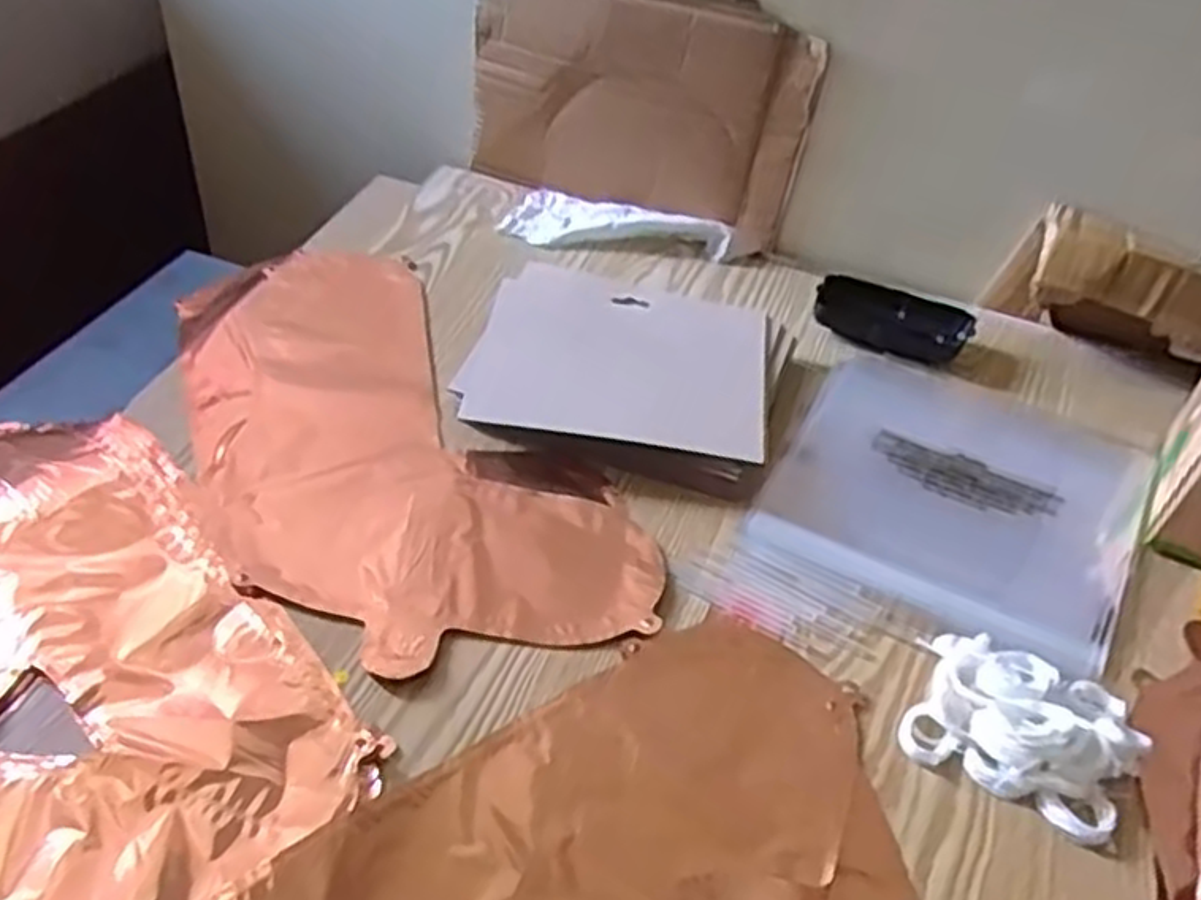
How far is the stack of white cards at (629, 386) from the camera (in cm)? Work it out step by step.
Opposite edges: (455, 373), (768, 441)
Actual span ≈ 22.0 cm
Apparent span = sqrt((768 - 455)^2 + (441 - 373)^2) = 320 px
Focal length ≈ 980 px
Depth = focal length * actual span / apparent span = 980 * 22.0 / 320 = 67.4 cm
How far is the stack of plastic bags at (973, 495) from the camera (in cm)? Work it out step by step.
Opposite edges: (791, 439), (1129, 572)
Actual span ≈ 22.8 cm
Apparent span = sqrt((1129 - 791)^2 + (572 - 439)^2) = 363 px
Depth = focal length * actual span / apparent span = 980 * 22.8 / 363 = 61.6 cm
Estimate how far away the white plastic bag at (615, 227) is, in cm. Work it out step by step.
Opposite edges: (506, 212), (729, 249)
Actual span ≈ 18.6 cm
Apparent span = sqrt((729 - 506)^2 + (249 - 212)^2) = 226 px
Depth = focal length * actual span / apparent span = 980 * 18.6 / 226 = 80.7 cm
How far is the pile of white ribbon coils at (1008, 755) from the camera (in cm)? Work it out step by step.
Opposite edges: (928, 643), (1146, 753)
Actual span ≈ 12.2 cm
Apparent span = sqrt((1146 - 928)^2 + (753 - 643)^2) = 244 px
Depth = focal length * actual span / apparent span = 980 * 12.2 / 244 = 49.0 cm
